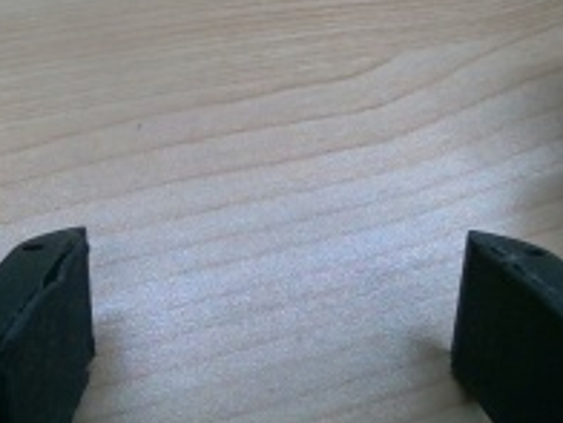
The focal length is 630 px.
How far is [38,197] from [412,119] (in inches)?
3.15

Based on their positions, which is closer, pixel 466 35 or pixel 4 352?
pixel 4 352

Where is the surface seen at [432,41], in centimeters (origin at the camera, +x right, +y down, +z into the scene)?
(3.5, -4.0, 15.2)

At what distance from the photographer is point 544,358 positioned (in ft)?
0.24

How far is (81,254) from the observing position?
0.09m

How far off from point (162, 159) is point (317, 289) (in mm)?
42

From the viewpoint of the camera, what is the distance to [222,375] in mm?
105

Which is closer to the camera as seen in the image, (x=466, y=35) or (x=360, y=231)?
(x=360, y=231)

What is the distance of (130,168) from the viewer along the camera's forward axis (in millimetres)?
126

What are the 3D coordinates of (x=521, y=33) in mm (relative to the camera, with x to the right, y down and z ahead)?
(56, -42, 157)

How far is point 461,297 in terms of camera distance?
9.3 cm

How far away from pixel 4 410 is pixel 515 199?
0.10m

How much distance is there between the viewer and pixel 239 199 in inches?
4.87

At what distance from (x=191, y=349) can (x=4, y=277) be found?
0.130 ft

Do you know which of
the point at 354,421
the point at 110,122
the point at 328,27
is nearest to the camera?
the point at 354,421

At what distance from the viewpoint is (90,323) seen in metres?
0.10

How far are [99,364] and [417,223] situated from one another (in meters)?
0.07

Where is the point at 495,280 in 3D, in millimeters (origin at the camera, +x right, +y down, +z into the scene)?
(27, 9, 82)

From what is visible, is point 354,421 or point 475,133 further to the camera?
point 475,133

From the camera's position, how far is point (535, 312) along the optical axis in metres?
0.07

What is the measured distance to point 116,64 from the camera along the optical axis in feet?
0.46

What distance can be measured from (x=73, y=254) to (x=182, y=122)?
2.19 inches

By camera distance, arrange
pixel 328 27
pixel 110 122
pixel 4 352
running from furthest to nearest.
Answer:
pixel 328 27
pixel 110 122
pixel 4 352
